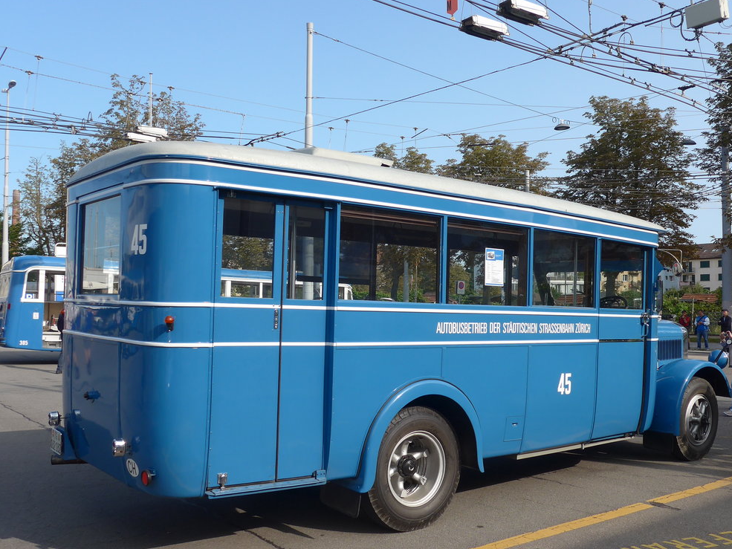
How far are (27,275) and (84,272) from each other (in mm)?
16501

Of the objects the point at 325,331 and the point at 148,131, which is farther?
the point at 148,131

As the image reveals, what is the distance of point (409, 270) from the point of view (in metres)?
5.73

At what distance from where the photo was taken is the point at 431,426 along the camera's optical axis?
5594 mm

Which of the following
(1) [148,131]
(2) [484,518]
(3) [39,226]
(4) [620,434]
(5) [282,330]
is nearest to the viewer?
(5) [282,330]

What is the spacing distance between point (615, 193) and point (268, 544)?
32510 mm

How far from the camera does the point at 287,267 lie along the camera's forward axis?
508cm

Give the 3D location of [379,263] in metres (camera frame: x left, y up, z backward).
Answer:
(-0.10, 0.08, -5.52)

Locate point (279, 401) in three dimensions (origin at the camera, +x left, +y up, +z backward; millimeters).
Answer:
(583, -854, -4919)

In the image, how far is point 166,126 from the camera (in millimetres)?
31024

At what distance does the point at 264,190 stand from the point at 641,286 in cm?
476

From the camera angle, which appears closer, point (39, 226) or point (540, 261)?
point (540, 261)

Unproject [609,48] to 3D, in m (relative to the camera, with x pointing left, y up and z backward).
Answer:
(-3.97, 3.68, -11.82)

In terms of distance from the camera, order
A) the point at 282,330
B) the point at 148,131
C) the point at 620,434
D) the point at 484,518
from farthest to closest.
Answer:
the point at 148,131, the point at 620,434, the point at 484,518, the point at 282,330

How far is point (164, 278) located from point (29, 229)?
140ft

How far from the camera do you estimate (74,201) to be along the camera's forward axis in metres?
5.99

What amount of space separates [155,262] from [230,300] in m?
0.52

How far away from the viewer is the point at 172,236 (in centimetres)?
468

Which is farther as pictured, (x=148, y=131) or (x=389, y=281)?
(x=148, y=131)

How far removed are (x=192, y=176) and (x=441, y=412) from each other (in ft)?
8.93

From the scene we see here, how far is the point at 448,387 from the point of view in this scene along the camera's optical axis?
18.7 feet

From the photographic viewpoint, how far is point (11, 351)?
87.2 ft

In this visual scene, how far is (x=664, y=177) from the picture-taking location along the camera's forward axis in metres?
33.7
